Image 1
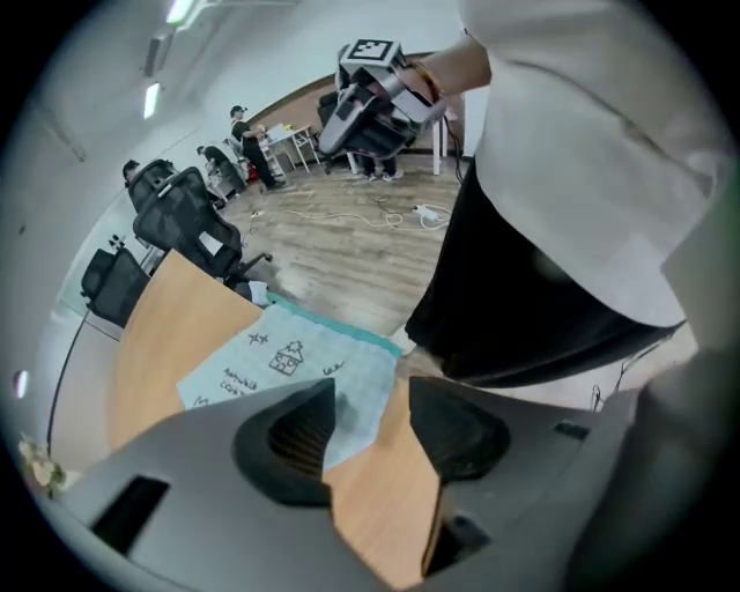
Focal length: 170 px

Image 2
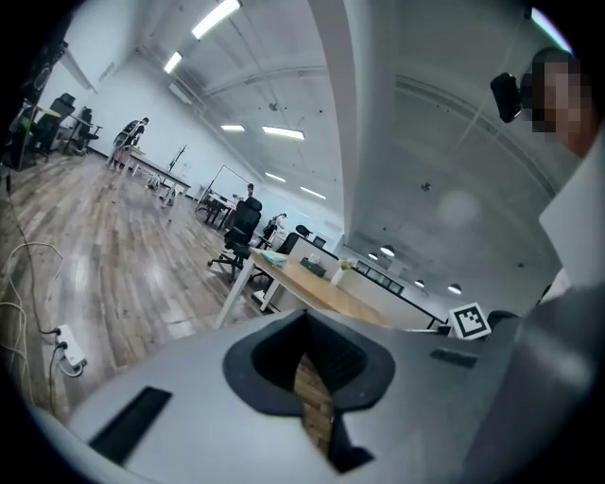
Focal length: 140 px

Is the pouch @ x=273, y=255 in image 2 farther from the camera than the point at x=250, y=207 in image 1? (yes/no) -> No.
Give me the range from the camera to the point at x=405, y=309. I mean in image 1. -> 97 centimetres.
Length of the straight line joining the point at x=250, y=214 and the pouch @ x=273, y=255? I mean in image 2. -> 149 centimetres.
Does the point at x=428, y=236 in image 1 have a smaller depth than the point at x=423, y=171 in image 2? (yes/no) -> Yes.
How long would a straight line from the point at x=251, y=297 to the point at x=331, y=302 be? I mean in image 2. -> 125 centimetres.
